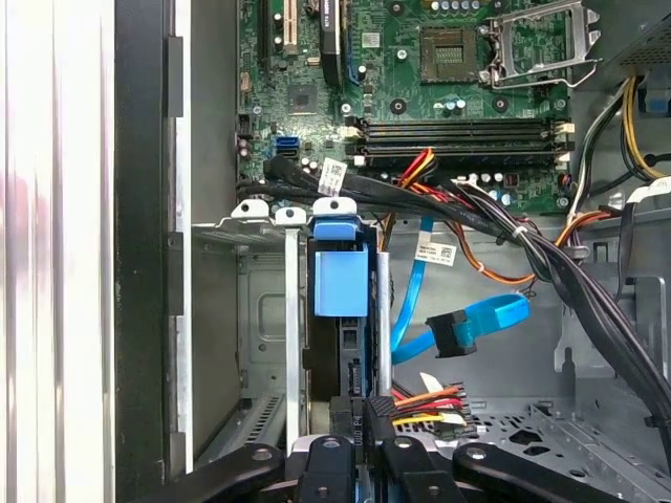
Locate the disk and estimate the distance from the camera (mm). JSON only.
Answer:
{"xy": [341, 284], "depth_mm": 167}

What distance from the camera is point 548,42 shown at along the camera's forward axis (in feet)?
0.992

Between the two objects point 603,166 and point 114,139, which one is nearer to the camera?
point 114,139

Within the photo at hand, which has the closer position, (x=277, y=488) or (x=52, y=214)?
(x=277, y=488)

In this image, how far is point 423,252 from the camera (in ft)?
0.872

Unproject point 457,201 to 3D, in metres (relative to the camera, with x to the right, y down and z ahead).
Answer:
(0.076, -0.033, 0.253)

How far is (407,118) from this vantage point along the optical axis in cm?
30.8

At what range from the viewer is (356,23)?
1.021ft

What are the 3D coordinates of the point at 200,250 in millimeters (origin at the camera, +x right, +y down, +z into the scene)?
(-76, -3, 239)

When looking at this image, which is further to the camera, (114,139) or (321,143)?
(321,143)

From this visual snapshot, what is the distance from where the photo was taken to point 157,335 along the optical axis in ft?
0.501

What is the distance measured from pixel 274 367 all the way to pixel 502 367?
0.175 metres

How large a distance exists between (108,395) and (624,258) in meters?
0.375

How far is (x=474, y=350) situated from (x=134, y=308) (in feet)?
0.490

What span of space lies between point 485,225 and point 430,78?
0.128 metres

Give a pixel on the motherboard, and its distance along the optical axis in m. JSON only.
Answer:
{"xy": [419, 94], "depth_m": 0.308}

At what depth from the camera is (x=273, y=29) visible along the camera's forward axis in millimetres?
310

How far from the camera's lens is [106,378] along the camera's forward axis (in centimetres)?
33.3

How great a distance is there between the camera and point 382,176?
29.6cm
